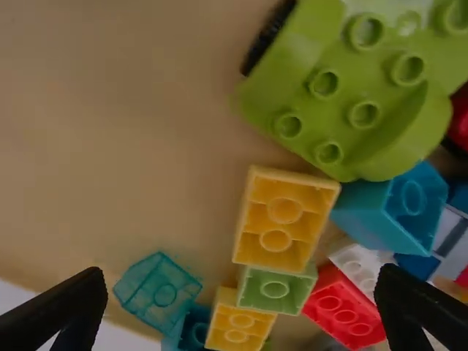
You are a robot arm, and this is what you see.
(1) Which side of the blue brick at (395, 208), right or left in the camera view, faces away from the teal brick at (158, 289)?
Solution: right
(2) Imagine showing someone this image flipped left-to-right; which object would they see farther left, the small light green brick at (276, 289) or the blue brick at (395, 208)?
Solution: the blue brick
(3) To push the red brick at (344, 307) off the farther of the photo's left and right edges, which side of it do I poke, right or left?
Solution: right
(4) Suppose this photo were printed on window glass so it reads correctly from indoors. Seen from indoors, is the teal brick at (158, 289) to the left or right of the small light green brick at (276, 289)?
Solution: left
